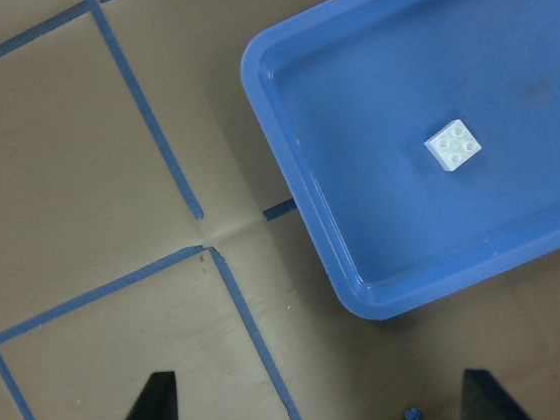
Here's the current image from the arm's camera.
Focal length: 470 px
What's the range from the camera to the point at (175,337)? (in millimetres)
~460 millimetres
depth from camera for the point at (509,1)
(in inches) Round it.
~16 inches
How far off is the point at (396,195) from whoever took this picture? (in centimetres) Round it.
~43 centimetres
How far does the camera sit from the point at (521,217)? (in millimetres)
~432 millimetres
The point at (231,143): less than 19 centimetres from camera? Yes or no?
no
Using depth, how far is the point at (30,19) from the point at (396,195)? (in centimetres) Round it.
~38 centimetres
